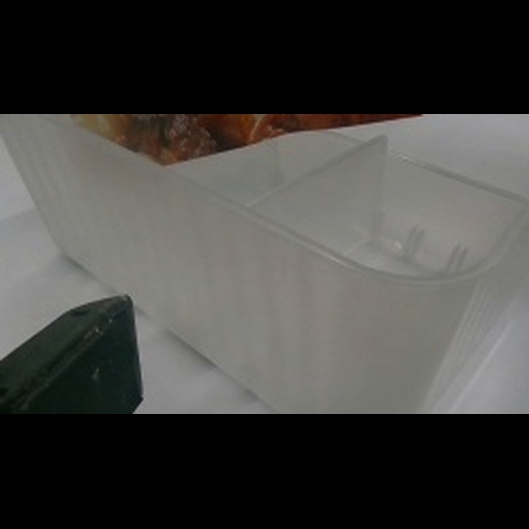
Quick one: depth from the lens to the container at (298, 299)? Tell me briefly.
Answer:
5.1 inches, roughly.
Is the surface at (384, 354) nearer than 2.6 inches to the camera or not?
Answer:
No.
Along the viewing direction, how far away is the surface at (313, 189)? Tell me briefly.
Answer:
That's 8.4 inches.
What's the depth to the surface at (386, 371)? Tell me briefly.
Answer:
I'd estimate 5.0 inches.
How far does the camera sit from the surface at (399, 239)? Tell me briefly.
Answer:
10.2 inches or so.
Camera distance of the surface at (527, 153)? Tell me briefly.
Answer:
I'd estimate 14.6 inches.
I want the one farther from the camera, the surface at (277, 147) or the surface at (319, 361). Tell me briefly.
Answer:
The surface at (277, 147) lies farther out.
